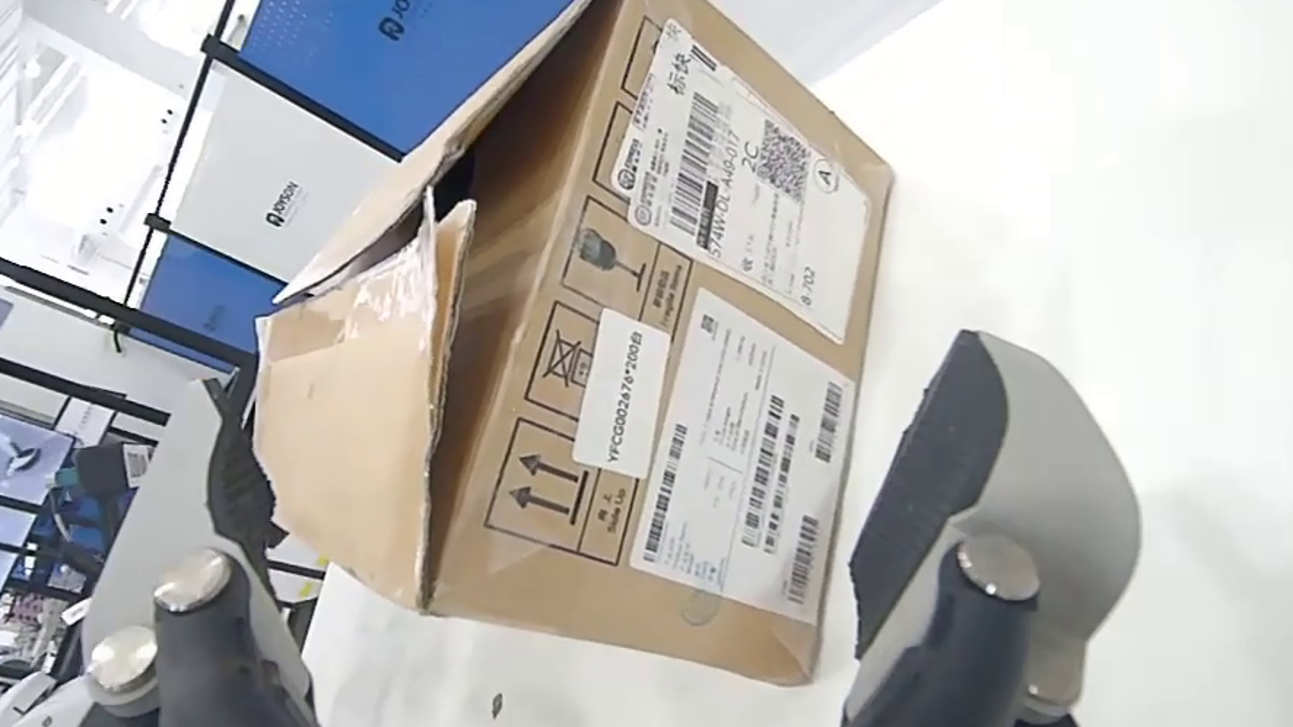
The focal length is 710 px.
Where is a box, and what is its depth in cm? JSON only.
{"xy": [561, 386], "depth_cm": 22.2}
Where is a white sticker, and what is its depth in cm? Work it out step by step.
Location: (736, 518)
Endpoints: (720, 594), (785, 342)
Span in the image = sqrt((785 - 720)**2 + (594 - 342)**2) = 260 px
True span ~ 9.4 cm
Depth = focal length * true span / span in the image = 710 * 9.4 / 260 = 25.7 cm
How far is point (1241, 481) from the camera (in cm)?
18.5
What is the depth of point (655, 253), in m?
0.25
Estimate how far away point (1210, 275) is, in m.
0.21
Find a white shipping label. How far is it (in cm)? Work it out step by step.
Location: (619, 412)
Endpoints: (608, 469), (638, 322)
Span in the image = sqrt((638 - 608)**2 + (469 - 322)**2) = 150 px
True span ~ 4.9 cm
Depth = focal length * true span / span in the image = 710 * 4.9 / 150 = 23.2 cm
